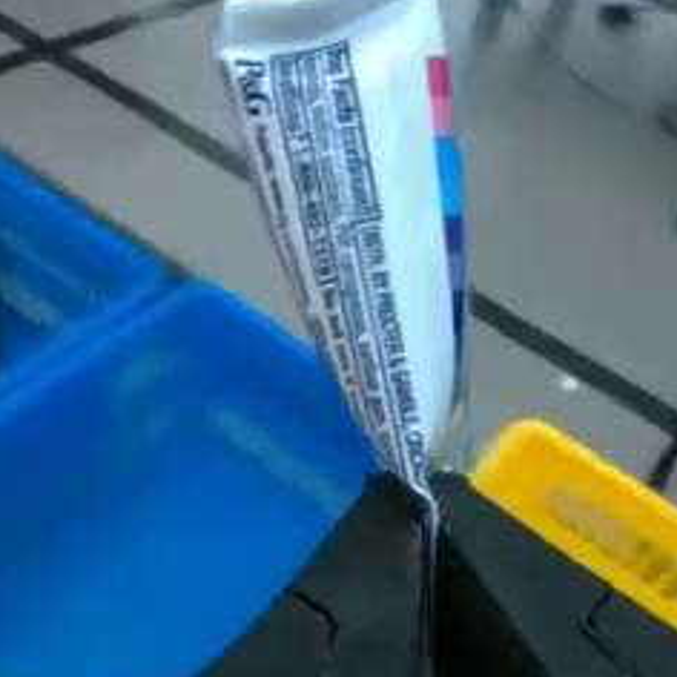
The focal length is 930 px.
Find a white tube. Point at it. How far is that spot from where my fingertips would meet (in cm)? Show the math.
Where the fingertips would meet: pixel (410, 510), depth ≈ 10.9 cm
White tube: pixel (331, 27), depth ≈ 9.0 cm
Ahead = object depth - fingertip depth = 9.0 - 10.9 = -1.9 cm
Right of the fingertips ≈ -1.0 cm
Down from the fingertips ≈ -5.0 cm
Total distance = √(ahead² + right² + down²) = √((-1.9)² + (-1.0)² + (-5.0)²) = 5.4 cm
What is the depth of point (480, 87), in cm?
245.5
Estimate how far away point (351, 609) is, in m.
0.07
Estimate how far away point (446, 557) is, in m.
0.09
